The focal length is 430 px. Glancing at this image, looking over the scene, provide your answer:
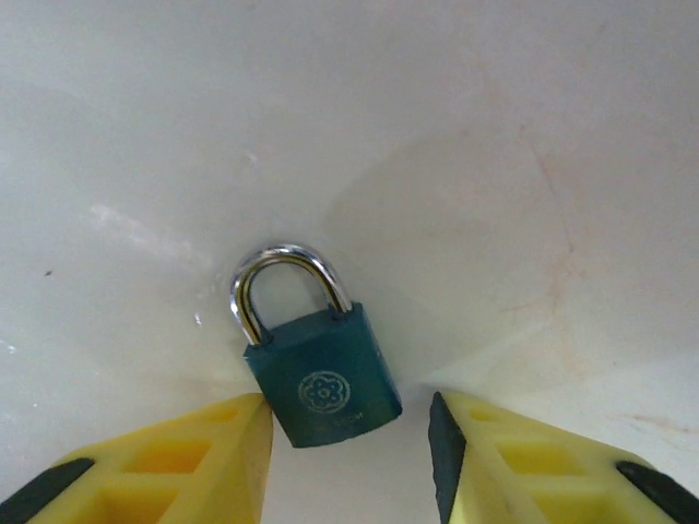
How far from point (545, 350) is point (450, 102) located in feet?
0.179

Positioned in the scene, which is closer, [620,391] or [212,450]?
[212,450]

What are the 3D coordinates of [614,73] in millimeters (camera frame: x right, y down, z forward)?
(44, -31, 70)

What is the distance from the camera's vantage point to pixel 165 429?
0.241 feet

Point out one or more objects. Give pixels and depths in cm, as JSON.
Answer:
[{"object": "small padlock", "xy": [322, 382], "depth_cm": 8.6}]

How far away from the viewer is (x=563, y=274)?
0.083m

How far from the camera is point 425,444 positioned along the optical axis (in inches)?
3.92

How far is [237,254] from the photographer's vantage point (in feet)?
0.274

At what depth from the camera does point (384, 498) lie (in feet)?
0.349

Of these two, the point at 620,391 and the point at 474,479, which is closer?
the point at 474,479

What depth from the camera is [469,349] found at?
9.0 cm

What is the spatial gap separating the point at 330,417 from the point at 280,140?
56 mm

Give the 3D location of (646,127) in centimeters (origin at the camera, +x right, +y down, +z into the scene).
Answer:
(5.1, -2.3, 7.3)

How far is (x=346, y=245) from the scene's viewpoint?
3.24 inches

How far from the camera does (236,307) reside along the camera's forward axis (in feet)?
0.281

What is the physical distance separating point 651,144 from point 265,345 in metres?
0.080

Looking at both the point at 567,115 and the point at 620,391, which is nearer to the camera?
the point at 567,115

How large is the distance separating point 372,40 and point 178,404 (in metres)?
0.085
